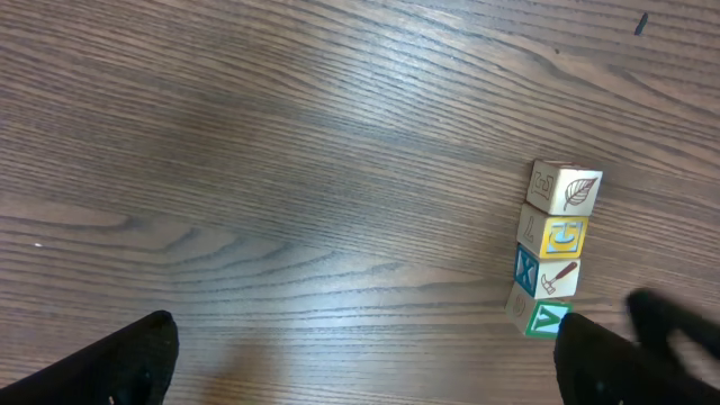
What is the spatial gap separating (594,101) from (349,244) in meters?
0.193

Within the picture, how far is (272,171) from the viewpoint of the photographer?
0.771 ft

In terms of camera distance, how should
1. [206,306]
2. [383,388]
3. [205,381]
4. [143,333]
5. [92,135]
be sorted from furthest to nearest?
[383,388], [205,381], [206,306], [92,135], [143,333]

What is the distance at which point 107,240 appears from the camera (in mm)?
237

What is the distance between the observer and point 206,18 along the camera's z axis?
0.669ft

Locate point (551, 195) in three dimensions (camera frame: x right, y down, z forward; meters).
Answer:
(0.122, -0.005, 0.232)

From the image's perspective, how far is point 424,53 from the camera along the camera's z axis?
223 millimetres

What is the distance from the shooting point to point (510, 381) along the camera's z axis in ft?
1.039

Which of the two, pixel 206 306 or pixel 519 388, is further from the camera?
pixel 519 388

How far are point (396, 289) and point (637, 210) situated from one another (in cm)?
19.3

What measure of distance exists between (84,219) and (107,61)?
100 mm

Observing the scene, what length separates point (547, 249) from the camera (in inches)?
9.52

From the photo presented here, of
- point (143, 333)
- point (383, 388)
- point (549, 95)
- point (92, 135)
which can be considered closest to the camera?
point (143, 333)

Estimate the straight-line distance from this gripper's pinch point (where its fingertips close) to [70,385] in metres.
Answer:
0.059

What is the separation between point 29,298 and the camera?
24.3 centimetres

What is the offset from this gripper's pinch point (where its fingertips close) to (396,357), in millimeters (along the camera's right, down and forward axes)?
(29, 90, 199)

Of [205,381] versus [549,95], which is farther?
[205,381]

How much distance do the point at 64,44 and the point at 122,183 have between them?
82mm

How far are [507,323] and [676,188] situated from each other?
0.163 metres

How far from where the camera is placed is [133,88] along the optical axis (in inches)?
8.28

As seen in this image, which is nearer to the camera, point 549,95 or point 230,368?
point 549,95

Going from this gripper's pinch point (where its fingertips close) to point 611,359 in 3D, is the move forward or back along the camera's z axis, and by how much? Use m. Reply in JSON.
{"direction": "back", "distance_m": 0.022}

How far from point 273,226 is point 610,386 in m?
0.206

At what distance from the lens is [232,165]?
0.231 meters

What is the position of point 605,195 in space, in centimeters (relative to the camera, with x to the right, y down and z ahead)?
(18.1, -0.6, 26.8)

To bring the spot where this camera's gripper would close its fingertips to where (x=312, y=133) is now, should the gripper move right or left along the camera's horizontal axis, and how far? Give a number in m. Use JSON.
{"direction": "left", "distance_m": 0.030}

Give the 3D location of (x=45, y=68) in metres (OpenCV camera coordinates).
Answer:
(-0.177, -0.076, 0.202)
